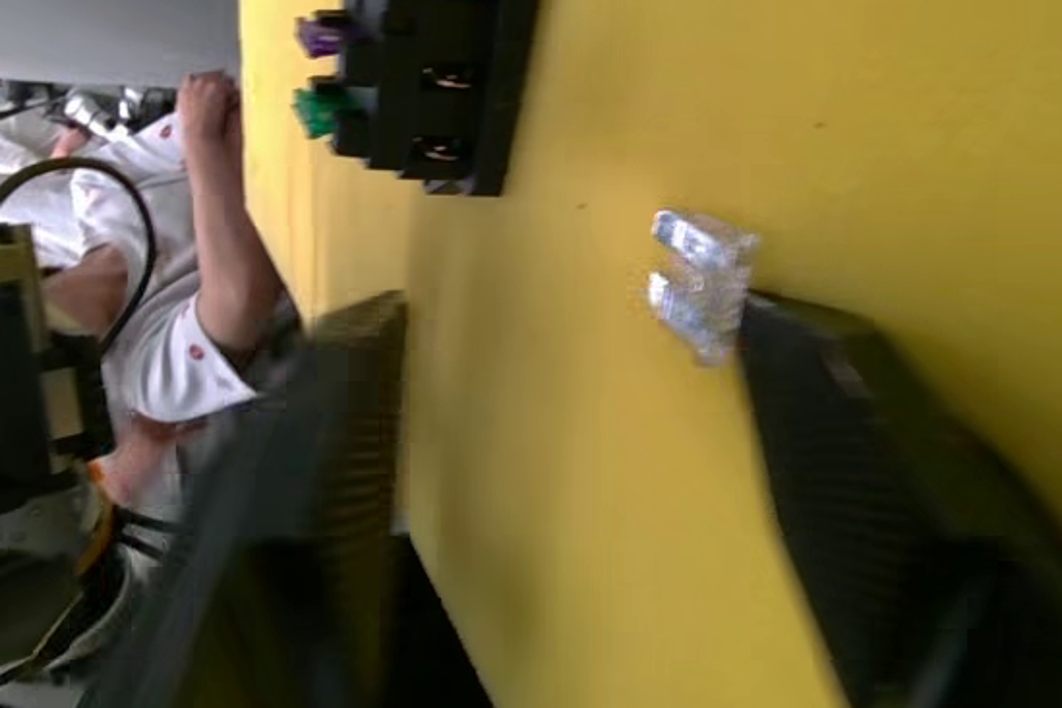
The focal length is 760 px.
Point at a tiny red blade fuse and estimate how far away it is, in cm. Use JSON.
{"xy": [699, 296], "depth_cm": 10.0}
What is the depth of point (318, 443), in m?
0.07
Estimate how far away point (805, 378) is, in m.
0.08
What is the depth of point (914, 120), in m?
0.08
